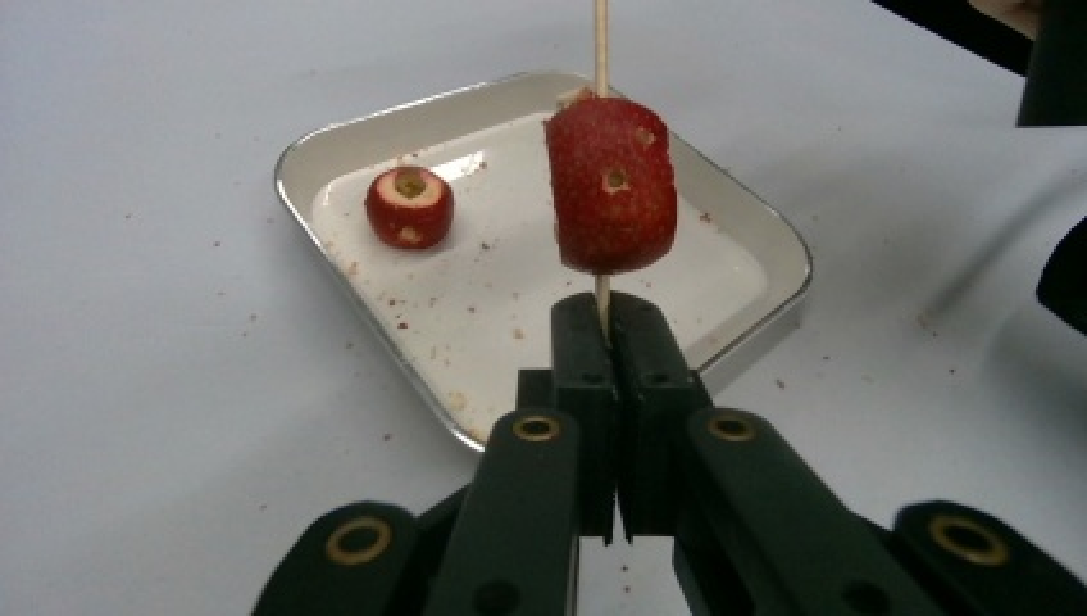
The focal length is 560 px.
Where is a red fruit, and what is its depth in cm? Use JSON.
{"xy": [408, 196], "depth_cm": 18.8}
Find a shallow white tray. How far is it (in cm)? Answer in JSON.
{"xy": [455, 301], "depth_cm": 18.1}
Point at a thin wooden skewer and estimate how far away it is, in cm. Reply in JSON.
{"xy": [606, 301], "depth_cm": 9.5}
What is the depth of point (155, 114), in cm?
21.9
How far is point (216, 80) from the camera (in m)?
0.24
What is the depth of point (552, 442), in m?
0.07
